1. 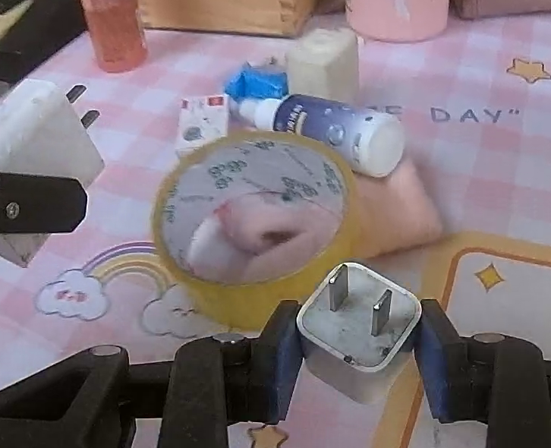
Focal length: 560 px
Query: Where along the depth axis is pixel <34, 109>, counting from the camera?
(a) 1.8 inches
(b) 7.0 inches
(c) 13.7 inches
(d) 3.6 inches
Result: b
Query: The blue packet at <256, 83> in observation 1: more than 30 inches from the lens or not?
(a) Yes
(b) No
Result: b
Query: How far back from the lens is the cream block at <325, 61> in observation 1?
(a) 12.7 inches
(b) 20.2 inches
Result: a
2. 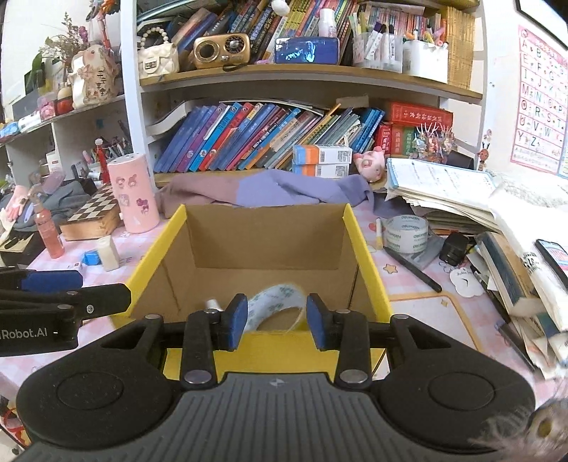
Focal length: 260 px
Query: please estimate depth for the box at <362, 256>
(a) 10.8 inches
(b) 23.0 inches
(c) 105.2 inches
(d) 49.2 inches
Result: a
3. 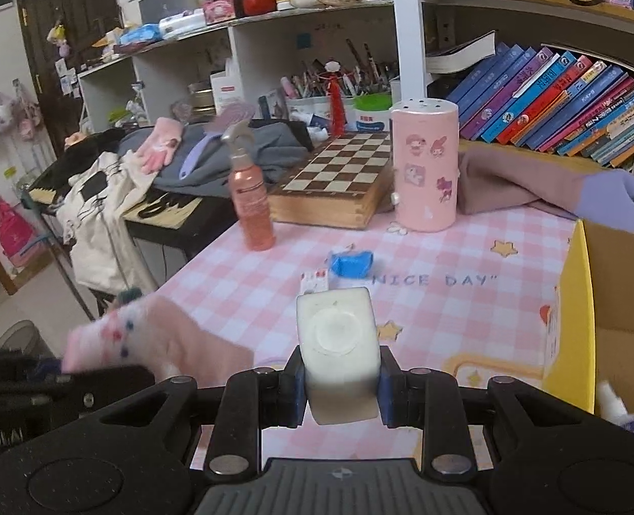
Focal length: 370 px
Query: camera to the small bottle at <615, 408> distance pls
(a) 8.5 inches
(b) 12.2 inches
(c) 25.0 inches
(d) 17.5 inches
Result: a
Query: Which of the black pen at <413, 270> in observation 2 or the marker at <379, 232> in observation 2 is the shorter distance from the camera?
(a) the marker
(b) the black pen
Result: b
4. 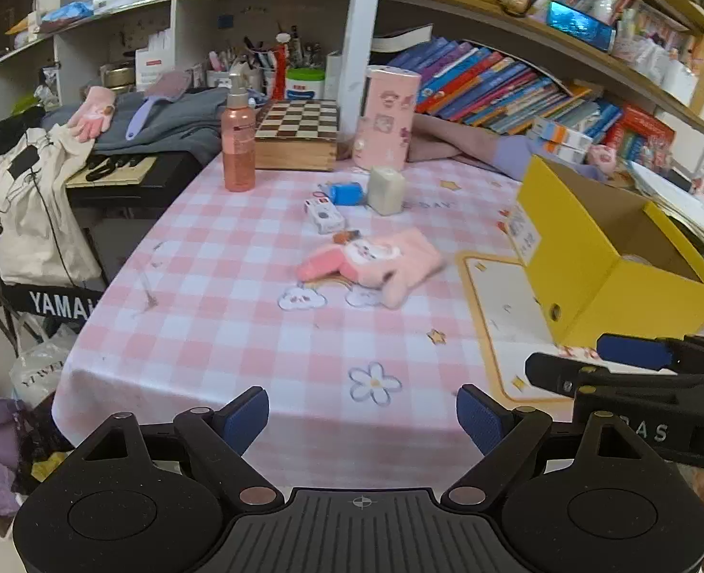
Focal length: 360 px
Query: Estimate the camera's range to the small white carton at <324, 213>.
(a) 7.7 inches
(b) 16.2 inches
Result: b
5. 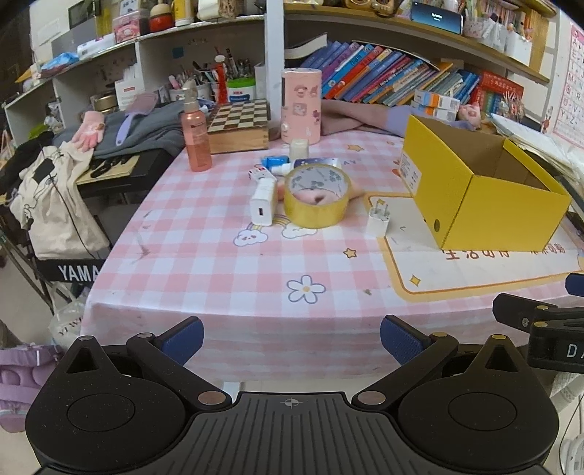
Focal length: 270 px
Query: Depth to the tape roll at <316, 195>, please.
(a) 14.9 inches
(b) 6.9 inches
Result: a
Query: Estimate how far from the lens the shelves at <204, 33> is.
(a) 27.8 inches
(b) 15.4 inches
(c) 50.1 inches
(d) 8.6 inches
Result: a
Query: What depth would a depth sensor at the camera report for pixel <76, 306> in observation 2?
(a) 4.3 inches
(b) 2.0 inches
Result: a
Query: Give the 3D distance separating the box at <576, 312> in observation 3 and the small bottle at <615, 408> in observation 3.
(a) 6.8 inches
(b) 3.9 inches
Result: b
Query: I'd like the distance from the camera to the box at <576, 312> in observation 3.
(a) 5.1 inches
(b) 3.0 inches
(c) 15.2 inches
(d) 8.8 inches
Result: d
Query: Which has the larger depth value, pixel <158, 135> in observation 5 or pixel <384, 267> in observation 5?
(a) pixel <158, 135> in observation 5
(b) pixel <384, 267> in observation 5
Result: a
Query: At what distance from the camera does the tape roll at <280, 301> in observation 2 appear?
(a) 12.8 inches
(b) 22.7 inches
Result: a
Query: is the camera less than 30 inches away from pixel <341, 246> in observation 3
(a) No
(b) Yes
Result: b
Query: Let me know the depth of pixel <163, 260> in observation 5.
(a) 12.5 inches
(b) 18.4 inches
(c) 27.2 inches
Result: a
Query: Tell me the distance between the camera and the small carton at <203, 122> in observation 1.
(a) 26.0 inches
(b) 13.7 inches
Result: b
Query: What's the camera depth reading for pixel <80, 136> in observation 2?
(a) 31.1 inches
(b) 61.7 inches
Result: a
